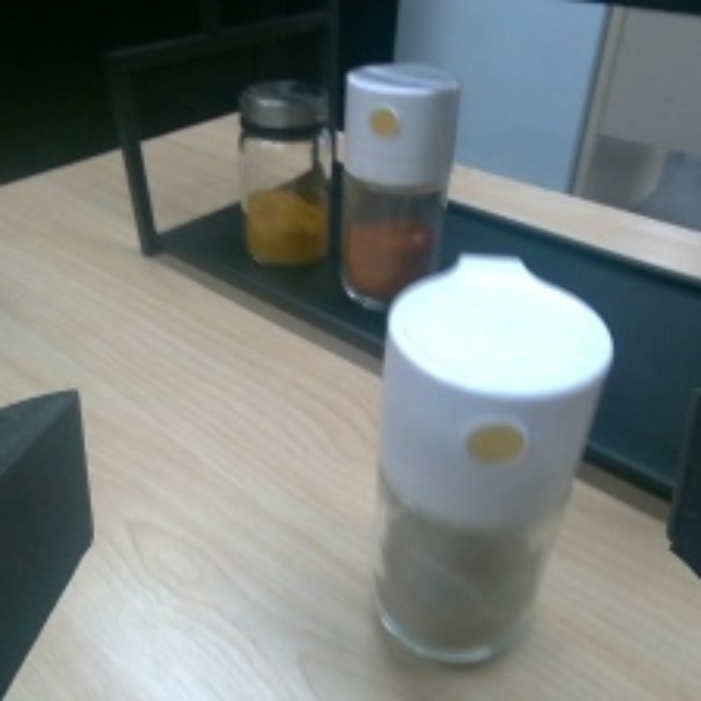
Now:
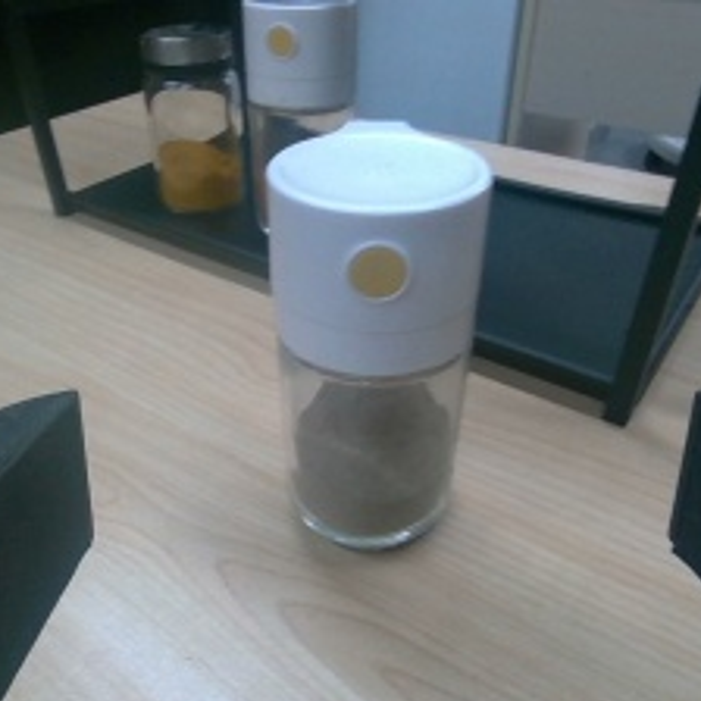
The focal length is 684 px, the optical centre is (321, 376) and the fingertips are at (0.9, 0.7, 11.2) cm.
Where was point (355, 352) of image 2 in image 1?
[460, 502]
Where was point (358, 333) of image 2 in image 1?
[466, 488]
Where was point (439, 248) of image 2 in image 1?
[555, 427]
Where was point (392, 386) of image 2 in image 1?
[491, 532]
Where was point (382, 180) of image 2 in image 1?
[504, 354]
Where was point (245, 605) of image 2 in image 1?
out of view
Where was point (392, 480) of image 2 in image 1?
[479, 606]
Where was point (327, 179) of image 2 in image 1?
[450, 347]
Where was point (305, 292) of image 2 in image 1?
[419, 446]
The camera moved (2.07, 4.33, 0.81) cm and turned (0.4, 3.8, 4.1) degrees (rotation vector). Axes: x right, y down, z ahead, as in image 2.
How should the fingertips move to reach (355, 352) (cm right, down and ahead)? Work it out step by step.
Match in image 1: (460, 502)
Lens distortion: small
Without the rotation = (460, 502) rotated by (-0.4, -3.8, -4.1) degrees = (422, 497)
Parallax in y = 497 - 352 = 145 px
Pixels from centre = 497 - 376 = 121 px
Depth = (focal length · move down - pixels from centre · move ahead) / parallax = (684 · 4.33 - 121 · 0.81) / 145 = (2961.72 - 98.01) / 145 = 2863.71 / 145 = 19.7 cm
Right of the camera = (x - centre x) · depth / focal length = (355 - 321) · 19.7 / 684 = 1.0 cm
Down from the camera = (y - centre y) · depth / focal length = (352 - 376) · 19.7 / 684 = -0.7 cm
Offset = (right, down, depth) - fingertips = (1.0, -0.7, 19.7) - (0.9, 0.7, 11.2) = (0.1, -1.4, 8.5) cm
If I closed now, would that point be between the fingertips? no
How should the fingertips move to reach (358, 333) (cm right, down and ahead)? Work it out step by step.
Match in image 1: (466, 488)
Lens distortion: small
Without the rotation = (466, 488) rotated by (-0.4, -3.8, -4.1) degrees = (427, 483)
Parallax in y = 483 - 333 = 150 px
Pixels from centre = 483 - 376 = 107 px
Depth = (focal length · move down - pixels from centre · move ahead) / parallax = (684 · 4.33 - 107 · 0.81) / 150 = (2961.72 - 86.67) / 150 = 2875.05 / 150 = 19.2 cm
Right of the camera = (x - centre x) · depth / focal length = (358 - 321) · 19.2 / 684 = 1.0 cm
Down from the camera = (y - centre y) · depth / focal length = (333 - 376) · 19.2 / 684 = -1.2 cm
Offset = (right, down, depth) - fingertips = (1.0, -1.2, 19.2) - (0.9, 0.7, 11.2) = (0.1, -1.9, 8.0) cm
If I closed now, would that point be between the fingertips? no
